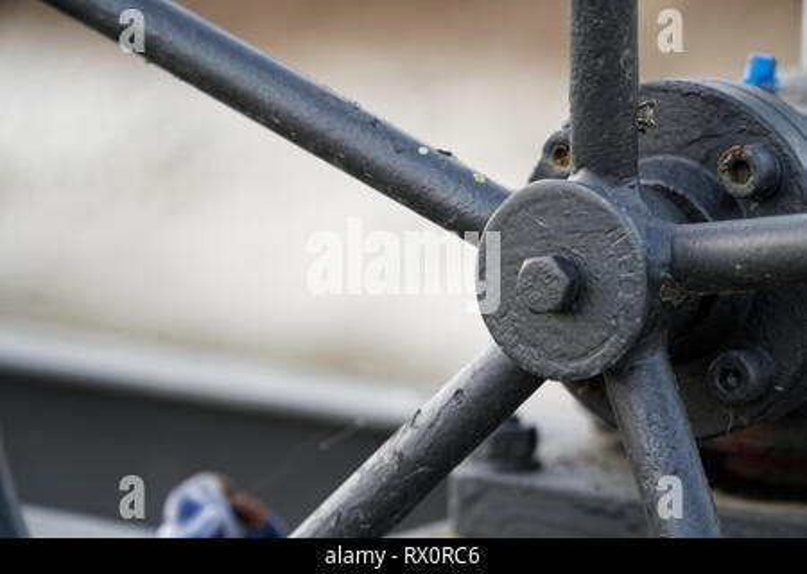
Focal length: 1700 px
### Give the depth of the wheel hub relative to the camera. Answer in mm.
Around 551 mm

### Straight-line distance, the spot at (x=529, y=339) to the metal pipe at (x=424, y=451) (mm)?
Around 64 mm

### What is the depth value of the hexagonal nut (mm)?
Around 554 mm

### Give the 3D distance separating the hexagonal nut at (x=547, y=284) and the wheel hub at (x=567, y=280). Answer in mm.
Around 7 mm

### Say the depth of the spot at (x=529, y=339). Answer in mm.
Around 568 mm

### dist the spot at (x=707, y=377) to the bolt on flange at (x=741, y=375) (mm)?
Around 15 mm

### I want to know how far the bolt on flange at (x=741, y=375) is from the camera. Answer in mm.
Around 618 mm

